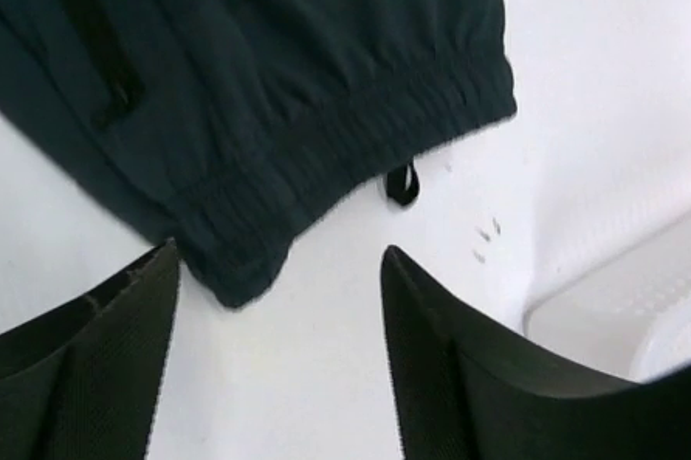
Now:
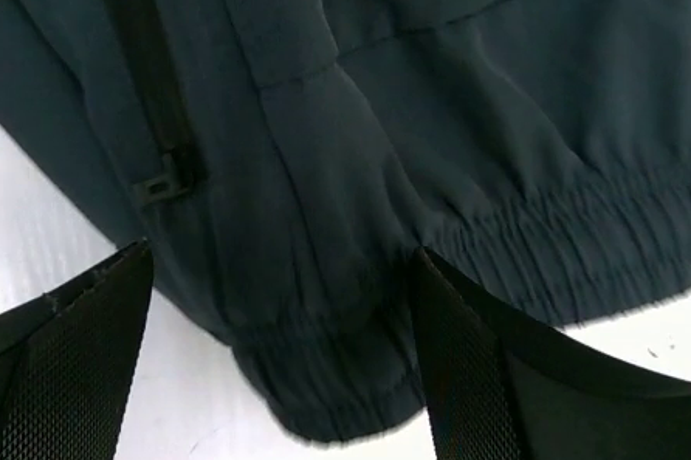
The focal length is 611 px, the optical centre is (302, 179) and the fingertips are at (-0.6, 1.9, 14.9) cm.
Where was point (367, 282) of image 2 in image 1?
[259, 138]
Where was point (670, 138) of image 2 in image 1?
[428, 43]
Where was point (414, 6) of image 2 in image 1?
out of view
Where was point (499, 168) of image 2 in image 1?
[328, 73]
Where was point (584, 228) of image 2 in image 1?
[390, 103]
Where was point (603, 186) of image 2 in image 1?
[394, 76]
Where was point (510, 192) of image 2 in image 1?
[339, 88]
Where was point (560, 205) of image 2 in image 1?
[371, 91]
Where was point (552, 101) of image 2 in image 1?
[350, 27]
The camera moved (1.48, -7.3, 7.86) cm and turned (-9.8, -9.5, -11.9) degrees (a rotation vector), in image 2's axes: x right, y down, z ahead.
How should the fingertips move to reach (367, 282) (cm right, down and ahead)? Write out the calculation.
Match in image 1: (259, 138)
Lens distortion: small
Without the rotation = (259, 138) rotated by (9.8, 9.5, 11.9) degrees = (381, 33)
Disparity in y = 33 - 282 = -249 px
Pixels from centre = 33 - 179 = -146 px
Depth = (focal length · move down - pixels from centre · move ahead) / disparity = (611 · (-7.3) - (-146) · 7.86) / (-249) = (-4460.3 - (-1147.56)) / (-249) = -3312.74 / (-249) = 13.3 cm
Right of the camera = (x - centre x) · depth / focal length = (367 - 302) · 13.3 / 611 = 1.4 cm
Down from the camera = (y - centre y) · depth / focal length = (282 - 179) · 13.3 / 611 = 2.2 cm
Offset = (right, down, depth) - fingertips = (1.4, 2.2, 13.3) - (-0.6, 1.9, 14.9) = (2.0, 0.3, -1.6) cm
Between the fingers? maybe
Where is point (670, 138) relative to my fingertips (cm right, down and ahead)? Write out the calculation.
Match in image 1: (428, 43)
Lens distortion: small
Without the rotation = (428, 43) rotated by (9.8, 9.5, 11.9) degrees = (588, -39)
Disparity in y = -39 - 138 = -177 px
Pixels from centre = -39 - 179 = -218 px
Depth = (focal length · move down - pixels from centre · move ahead) / disparity = (611 · (-7.3) - (-218) · 7.86) / (-177) = (-4460.3 - (-1713.48)) / (-177) = -2746.82 / (-177) = 15.5 cm
Right of the camera ≈ 9.5 cm
Down from the camera ≈ -1.1 cm
Offset = (right, down, depth) - fingertips = (9.5, -1.1, 15.5) - (-0.6, 1.9, 14.9) = (10.1, -3.0, 0.6) cm
Between the fingers? no
